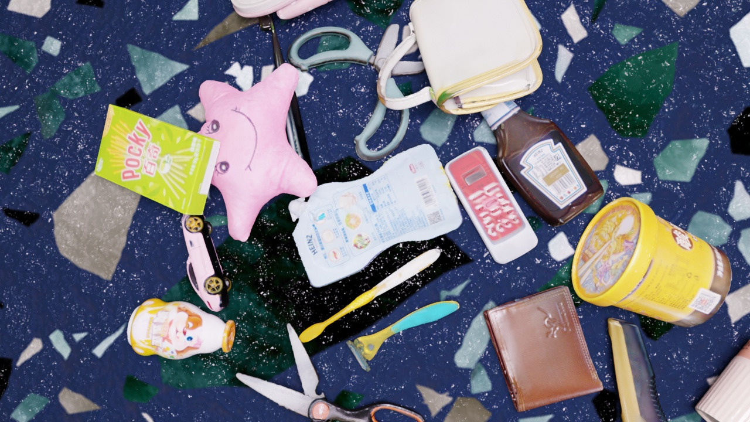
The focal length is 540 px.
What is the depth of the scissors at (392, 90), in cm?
64.3
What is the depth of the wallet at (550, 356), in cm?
60.5
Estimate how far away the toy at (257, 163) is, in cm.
60.8
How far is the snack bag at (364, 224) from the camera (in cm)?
61.9
